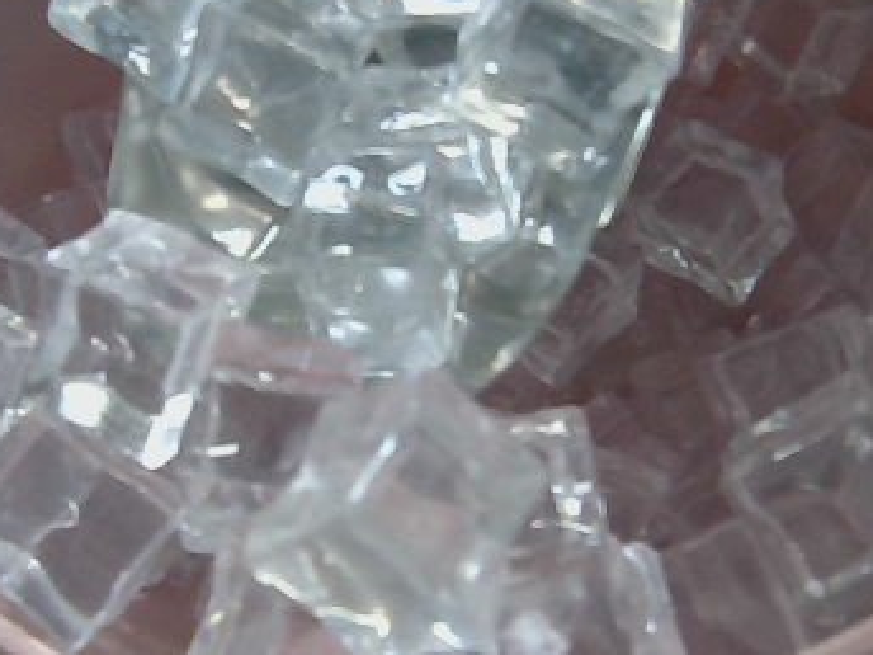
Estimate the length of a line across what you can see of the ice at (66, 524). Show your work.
Actual size ≈ 2.4 cm
Edge pixels: (5, 600), (120, 458)
Size in the image = sqrt((120 - 5)^2 + (600 - 458)^2) = 183 px
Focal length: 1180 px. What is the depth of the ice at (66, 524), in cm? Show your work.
Depth = focal length * actual size / size in the image = 1180 * 2.4 / 183 = 15.5 cm
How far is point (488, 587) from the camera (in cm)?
13.1
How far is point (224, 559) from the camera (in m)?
0.145
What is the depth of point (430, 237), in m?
0.155
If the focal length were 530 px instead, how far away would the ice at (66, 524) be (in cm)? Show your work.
Depth = focal length * actual size / size in the image = 530 * 2.4 / 183 = 7.0 cm
